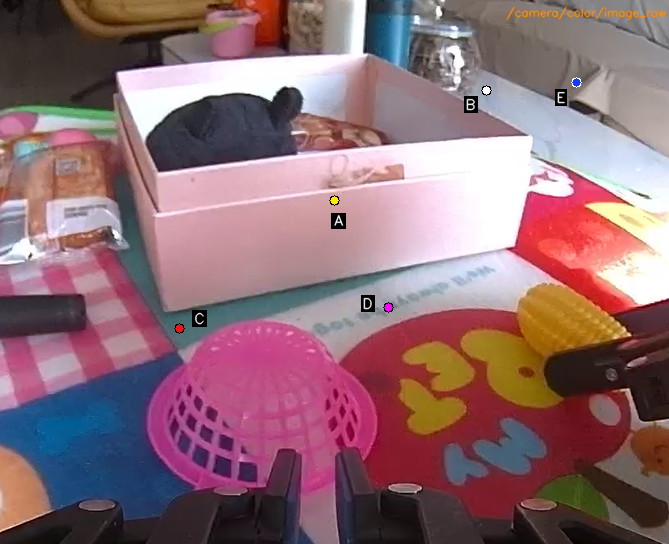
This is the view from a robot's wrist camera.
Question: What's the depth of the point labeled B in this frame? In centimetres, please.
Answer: 112.0

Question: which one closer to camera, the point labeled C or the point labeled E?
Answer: point labeled C

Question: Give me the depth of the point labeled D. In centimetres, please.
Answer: 28.7

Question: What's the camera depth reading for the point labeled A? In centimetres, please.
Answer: 27.7

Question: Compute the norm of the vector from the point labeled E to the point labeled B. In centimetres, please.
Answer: 61.1

